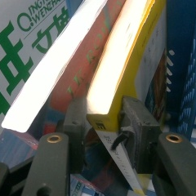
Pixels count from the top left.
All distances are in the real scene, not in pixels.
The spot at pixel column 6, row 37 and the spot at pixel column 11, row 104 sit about 5.7 cm from each other.
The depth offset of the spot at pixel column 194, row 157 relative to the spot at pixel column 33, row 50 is -10.1 cm.
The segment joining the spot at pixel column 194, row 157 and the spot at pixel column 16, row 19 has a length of 15.7 cm.
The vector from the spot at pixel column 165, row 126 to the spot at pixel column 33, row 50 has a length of 24.7 cm.
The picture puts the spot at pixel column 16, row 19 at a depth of 14.5 cm.
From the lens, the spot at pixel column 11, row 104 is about 15.0 cm away.
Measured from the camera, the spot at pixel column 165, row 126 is 31.0 cm away.
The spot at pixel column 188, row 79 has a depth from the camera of 20.5 cm.
